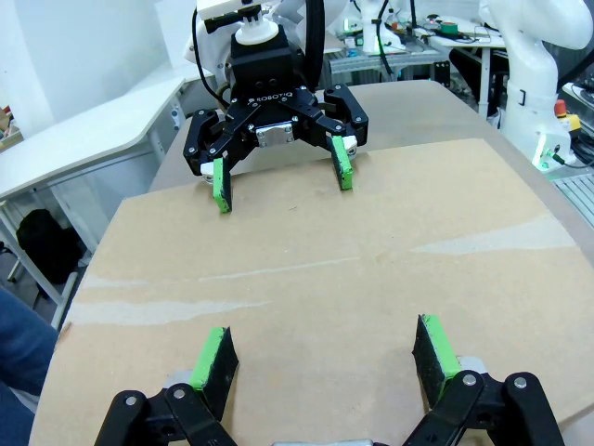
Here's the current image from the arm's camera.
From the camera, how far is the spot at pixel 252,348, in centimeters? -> 15.7 cm
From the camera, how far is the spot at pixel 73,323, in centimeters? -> 18.8 cm
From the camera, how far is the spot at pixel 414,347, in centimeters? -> 14.0 cm
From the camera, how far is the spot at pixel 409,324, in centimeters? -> 15.3 cm
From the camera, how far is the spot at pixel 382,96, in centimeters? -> 64.3 cm
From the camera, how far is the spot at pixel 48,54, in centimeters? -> 114.3 cm
